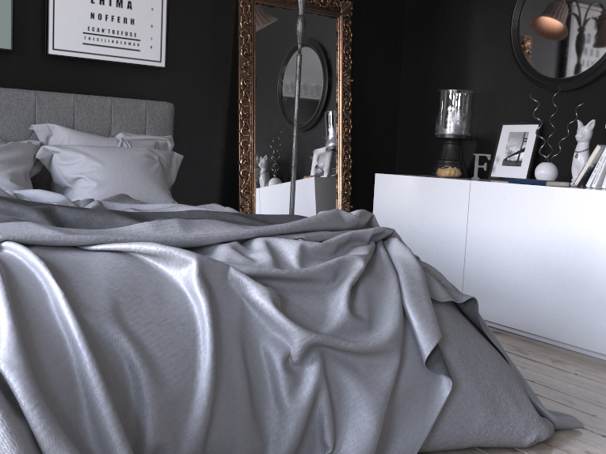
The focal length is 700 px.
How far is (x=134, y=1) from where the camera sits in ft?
14.8

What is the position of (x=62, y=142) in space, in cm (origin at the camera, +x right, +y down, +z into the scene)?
(-141, -50, 410)

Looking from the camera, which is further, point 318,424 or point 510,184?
point 510,184

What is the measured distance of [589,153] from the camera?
4.43m

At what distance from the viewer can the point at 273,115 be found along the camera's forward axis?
511cm

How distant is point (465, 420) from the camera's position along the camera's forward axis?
2.36 meters

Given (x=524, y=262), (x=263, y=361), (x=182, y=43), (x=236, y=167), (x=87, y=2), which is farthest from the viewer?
(x=236, y=167)

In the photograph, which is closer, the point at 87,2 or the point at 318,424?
the point at 318,424

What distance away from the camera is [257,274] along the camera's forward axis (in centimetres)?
217

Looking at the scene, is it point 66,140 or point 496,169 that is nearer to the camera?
point 66,140

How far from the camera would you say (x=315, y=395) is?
2066 millimetres

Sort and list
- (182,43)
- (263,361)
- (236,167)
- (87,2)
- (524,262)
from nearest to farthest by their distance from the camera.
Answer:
(263,361) < (524,262) < (87,2) < (182,43) < (236,167)

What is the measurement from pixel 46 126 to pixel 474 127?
9.80 ft

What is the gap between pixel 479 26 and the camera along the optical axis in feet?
16.9

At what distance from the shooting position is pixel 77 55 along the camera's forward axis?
434 centimetres

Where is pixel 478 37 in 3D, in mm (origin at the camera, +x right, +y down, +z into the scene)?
(1281, -1389, 5165)

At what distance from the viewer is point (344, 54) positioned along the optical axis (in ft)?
17.8

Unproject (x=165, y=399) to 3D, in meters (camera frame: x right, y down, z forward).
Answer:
(-0.36, 0.45, 1.83)

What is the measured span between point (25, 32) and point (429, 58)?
9.89ft

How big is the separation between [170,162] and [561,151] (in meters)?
2.51

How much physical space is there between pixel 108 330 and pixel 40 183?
8.62 ft

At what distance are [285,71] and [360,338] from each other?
330 centimetres

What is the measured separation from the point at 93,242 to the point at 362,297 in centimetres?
87
